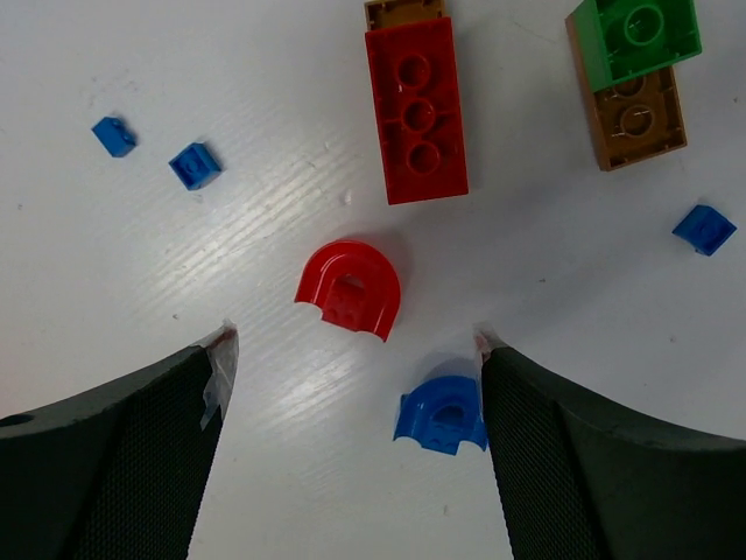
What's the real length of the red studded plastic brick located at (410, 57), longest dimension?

roughly 6.3 centimeters

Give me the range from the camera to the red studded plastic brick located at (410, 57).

roughly 16.8 centimeters

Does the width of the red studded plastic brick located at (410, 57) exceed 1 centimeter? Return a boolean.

true

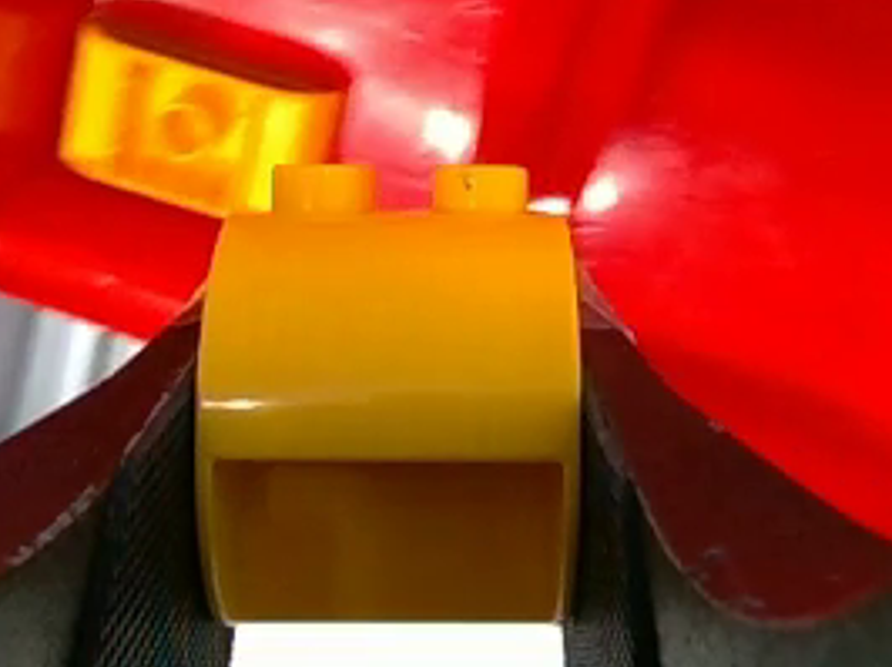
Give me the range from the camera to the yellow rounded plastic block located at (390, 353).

roughly 10.7 centimeters

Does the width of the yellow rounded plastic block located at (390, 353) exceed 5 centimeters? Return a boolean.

false

